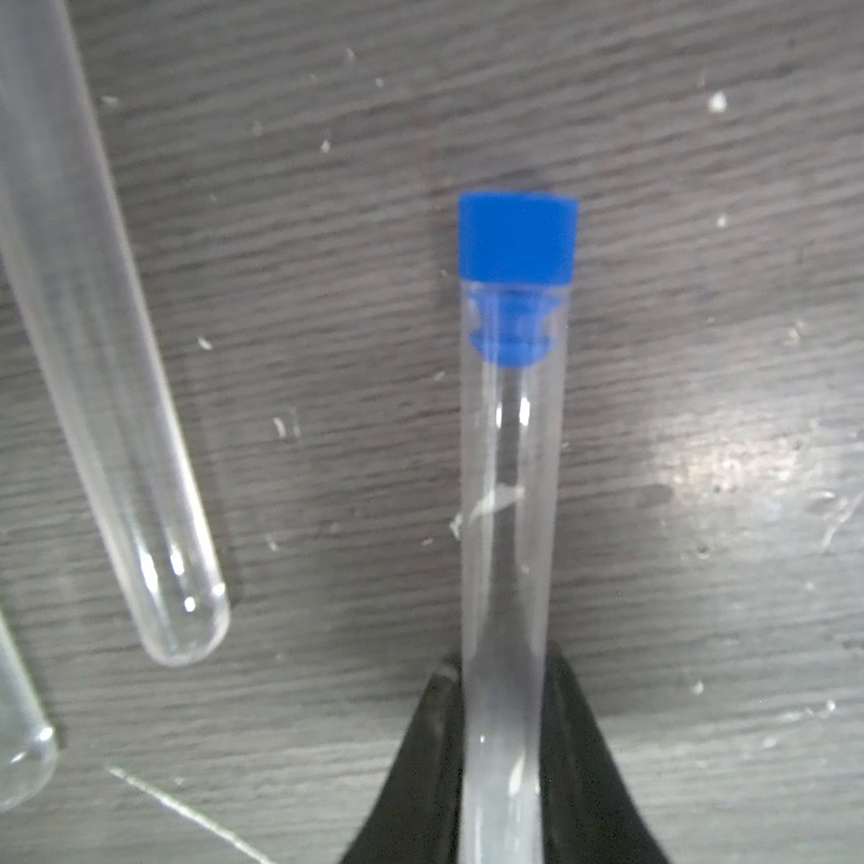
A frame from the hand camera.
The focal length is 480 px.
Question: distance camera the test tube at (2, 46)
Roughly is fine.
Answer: Around 66mm

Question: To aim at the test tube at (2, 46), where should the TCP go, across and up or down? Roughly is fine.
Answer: Left by 67mm; up by 101mm

